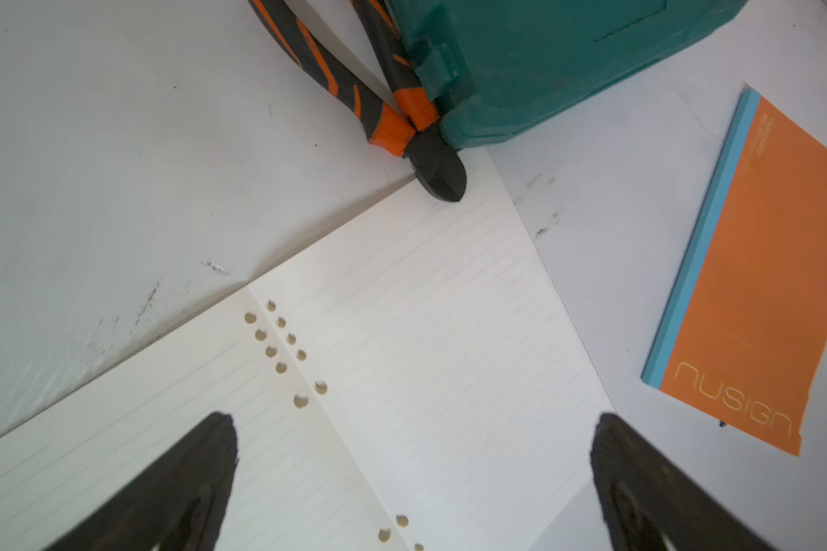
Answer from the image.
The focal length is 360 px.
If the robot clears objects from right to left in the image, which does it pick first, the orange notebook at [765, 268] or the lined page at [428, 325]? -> the orange notebook
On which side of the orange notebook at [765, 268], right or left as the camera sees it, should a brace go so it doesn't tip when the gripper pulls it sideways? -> left
